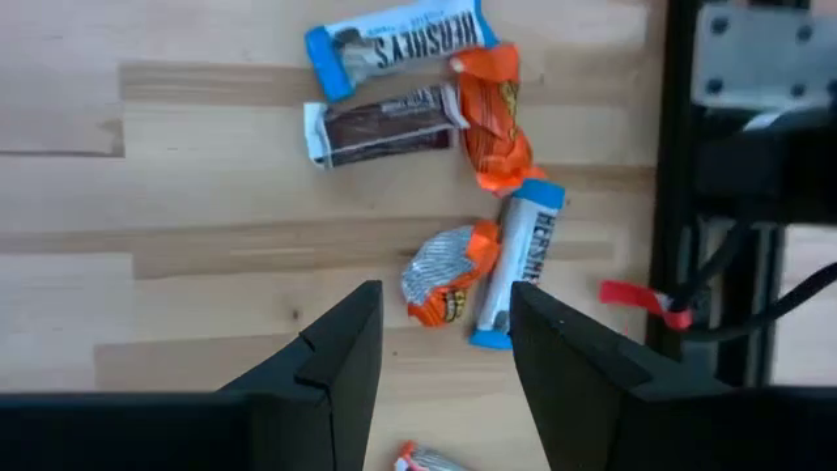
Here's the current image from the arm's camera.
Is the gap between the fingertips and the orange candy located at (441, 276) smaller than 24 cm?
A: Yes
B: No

A: Yes

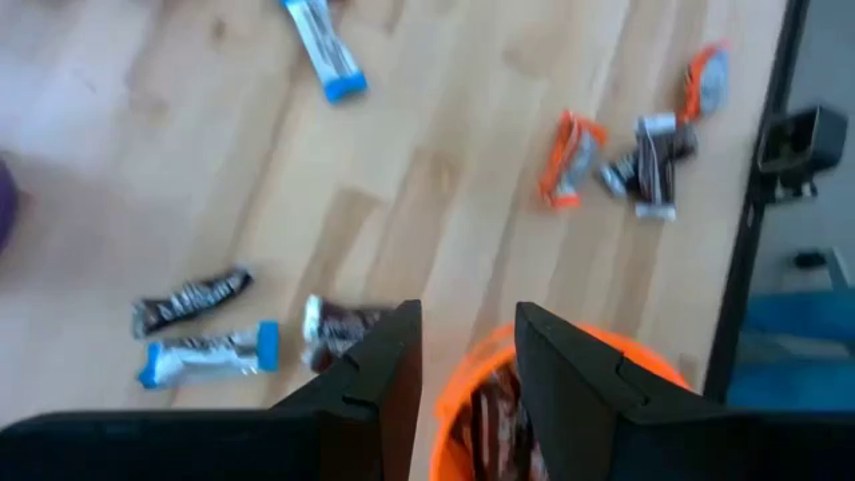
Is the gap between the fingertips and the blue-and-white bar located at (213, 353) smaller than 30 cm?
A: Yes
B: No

A: Yes

